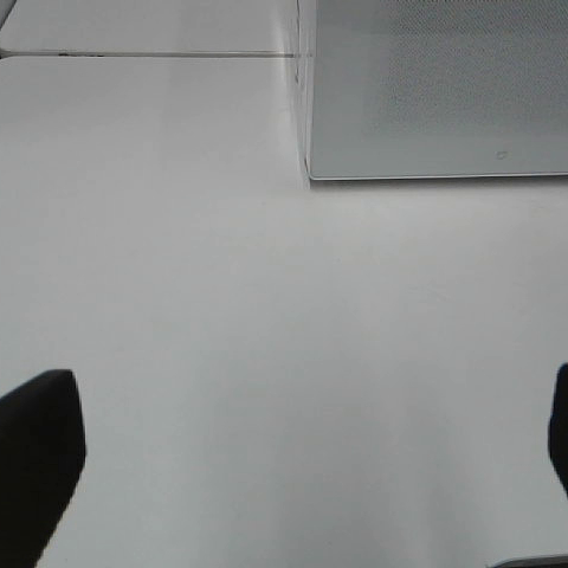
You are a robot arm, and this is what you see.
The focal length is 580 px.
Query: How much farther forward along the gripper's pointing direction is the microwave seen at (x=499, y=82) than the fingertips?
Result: Around 14.8 inches forward.
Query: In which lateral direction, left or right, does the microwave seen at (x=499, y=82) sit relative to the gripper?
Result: Going by the photo, right.
